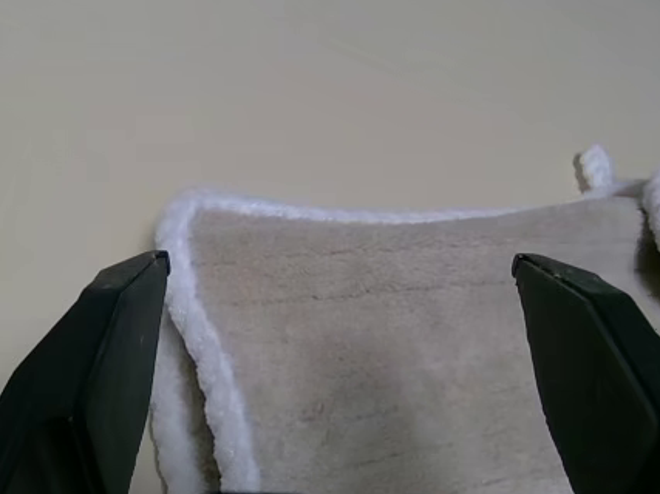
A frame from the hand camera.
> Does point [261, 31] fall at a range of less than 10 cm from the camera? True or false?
false
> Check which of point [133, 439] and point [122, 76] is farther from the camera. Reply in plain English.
For point [133, 439] versus point [122, 76], the deeper object is point [122, 76].
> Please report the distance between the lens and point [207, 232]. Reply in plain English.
The z-distance from the camera to point [207, 232] is 19.9 cm.
